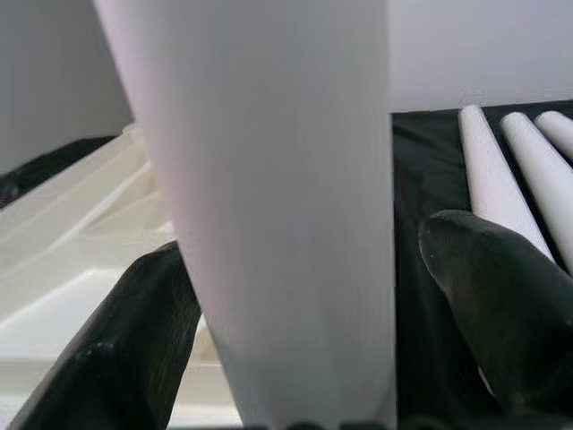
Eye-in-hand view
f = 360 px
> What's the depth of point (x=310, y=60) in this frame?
4.3cm.
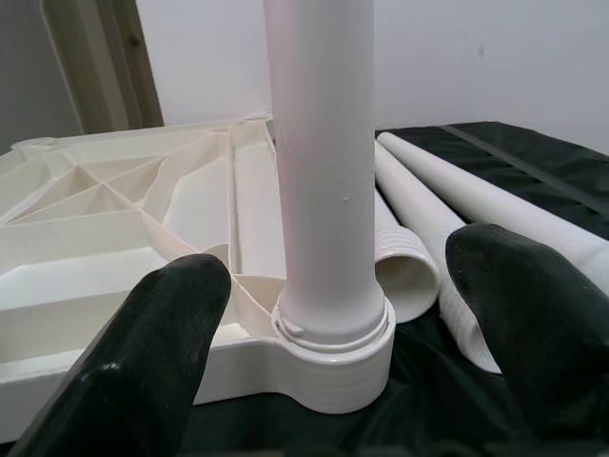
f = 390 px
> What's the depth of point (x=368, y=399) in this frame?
15.7cm.
